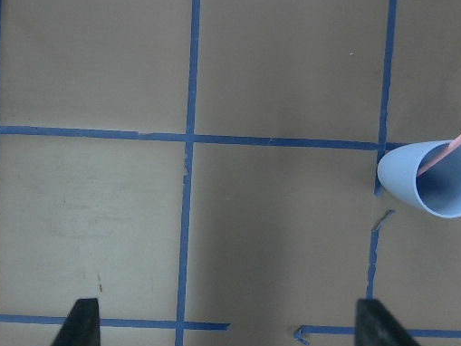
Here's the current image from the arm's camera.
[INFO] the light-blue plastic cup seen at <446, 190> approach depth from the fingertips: 0.32 m
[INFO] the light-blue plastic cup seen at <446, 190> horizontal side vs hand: Right
